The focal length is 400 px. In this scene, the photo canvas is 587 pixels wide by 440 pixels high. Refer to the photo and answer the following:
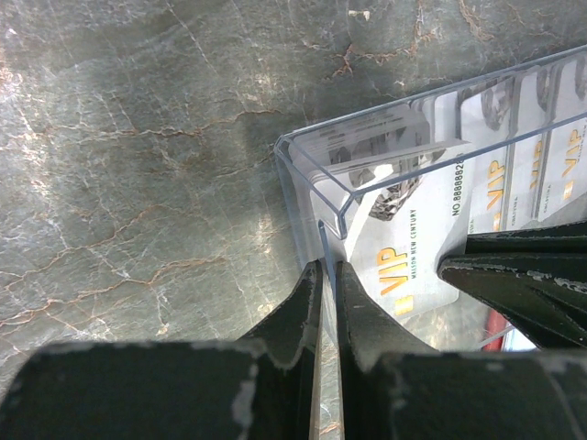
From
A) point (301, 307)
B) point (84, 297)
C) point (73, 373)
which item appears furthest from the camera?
point (84, 297)

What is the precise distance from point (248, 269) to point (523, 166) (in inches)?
5.74

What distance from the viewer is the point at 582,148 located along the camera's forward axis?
20.4 cm

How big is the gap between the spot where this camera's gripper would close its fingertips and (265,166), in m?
0.048

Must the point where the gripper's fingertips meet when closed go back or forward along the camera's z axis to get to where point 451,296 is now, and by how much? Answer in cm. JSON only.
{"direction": "forward", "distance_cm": 2.4}

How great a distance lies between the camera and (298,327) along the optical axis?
0.282 ft

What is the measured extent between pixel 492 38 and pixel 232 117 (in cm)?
12.1

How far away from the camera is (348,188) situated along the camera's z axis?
0.421 feet

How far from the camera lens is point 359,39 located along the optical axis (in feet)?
0.488

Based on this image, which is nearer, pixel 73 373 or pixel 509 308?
pixel 73 373

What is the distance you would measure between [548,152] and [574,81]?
0.128 feet

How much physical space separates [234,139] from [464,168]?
0.084m

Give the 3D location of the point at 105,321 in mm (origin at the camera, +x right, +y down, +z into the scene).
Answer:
(-74, 40, 165)

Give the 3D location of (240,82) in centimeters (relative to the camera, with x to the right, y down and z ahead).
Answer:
(-1.8, -4.8, 14.1)

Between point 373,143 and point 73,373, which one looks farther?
point 373,143

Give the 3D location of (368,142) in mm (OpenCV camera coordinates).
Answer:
(28, -29, 149)

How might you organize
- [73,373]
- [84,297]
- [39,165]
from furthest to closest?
[84,297]
[39,165]
[73,373]

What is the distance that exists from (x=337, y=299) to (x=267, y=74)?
0.085 m

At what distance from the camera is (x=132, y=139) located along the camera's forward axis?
0.138 metres

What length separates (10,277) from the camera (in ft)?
0.476

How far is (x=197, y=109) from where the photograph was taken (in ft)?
0.462

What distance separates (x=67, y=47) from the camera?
4.78 inches

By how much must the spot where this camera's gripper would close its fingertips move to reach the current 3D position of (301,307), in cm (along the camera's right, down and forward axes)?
(-1.2, 0.3, -5.0)

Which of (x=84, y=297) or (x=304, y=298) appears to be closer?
(x=304, y=298)

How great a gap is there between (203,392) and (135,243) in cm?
13.3

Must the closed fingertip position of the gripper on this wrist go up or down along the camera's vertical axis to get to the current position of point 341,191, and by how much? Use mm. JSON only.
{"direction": "up", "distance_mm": 28}

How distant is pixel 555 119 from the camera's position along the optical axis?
0.618 feet
